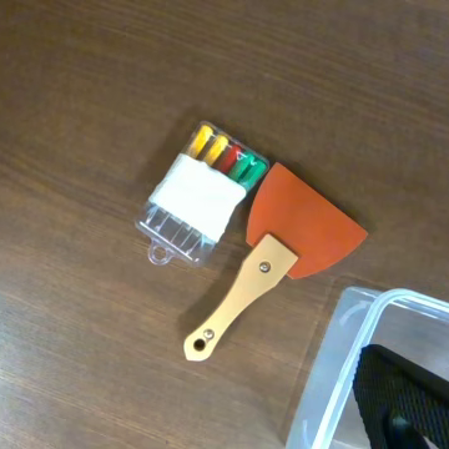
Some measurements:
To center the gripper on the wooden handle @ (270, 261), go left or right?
Right
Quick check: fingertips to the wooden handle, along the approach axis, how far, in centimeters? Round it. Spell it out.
Twenty-three centimetres
